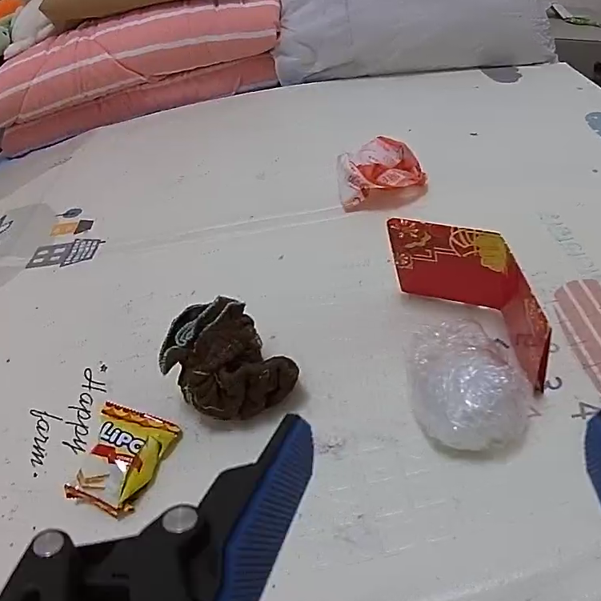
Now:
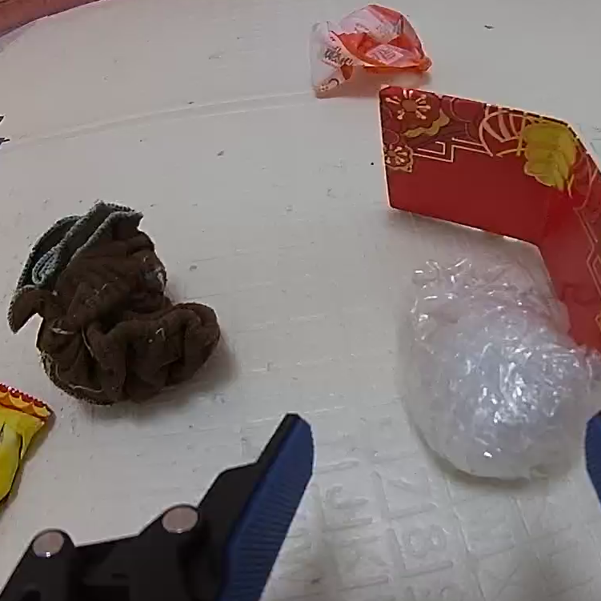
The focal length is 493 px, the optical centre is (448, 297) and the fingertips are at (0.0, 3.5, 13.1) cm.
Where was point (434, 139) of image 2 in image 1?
[423, 248]
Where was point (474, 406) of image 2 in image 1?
[447, 404]
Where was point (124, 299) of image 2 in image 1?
[240, 354]
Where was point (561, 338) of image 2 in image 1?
[498, 364]
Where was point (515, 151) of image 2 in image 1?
[473, 252]
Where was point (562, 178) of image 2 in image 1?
[505, 268]
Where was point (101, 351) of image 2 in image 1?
[229, 384]
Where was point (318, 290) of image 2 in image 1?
[356, 347]
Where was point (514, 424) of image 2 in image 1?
[471, 412]
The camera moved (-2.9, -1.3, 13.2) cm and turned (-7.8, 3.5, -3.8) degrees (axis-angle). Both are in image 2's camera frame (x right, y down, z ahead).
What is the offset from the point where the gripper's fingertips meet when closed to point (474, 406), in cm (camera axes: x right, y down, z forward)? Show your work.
In image 1: (447, 404)
Lens distortion: small
With the camera's turn undone = (447, 404) rotated by (7.8, -3.5, 3.8) degrees = (412, 334)
Disparity in y = 334 - 406 = -72 px
Pixels from centre = 334 - 297 = 37 px
Depth = (focal length * move down - pixels from centre * move ahead) / disparity = (493 * (-1.3) - 37 * 13.2) / (-72) = (-640.9 - 488.4) / (-72) = -1129.3 / (-72) = 15.7 cm
Right of the camera = (x - centre x) * depth / focal length = (474 - 448) * 15.7 / 493 = 0.8 cm
Down from the camera = (y - centre y) * depth / focal length = (406 - 297) * 15.7 / 493 = 3.5 cm
Offset = (right, down, depth) - fingertips = (0.8, 3.5, 15.7) - (0.0, 3.5, 13.1) = (0.8, 0.0, 2.6) cm
If I closed now, would that point be between the fingertips? no
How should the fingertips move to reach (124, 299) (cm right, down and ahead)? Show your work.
In image 1: (240, 354)
Lens distortion: too large to triangulate
Depth by eye ≈ 15.9 cm
Right of the camera ≈ -12.4 cm
Down from the camera ≈ 0.1 cm
Offset = (right, down, depth) - fingertips = (-12.4, 0.1, 15.9) - (0.0, 3.5, 13.1) = (-12.4, -3.4, 2.8) cm
If I closed now, would that point be between the fingertips? no
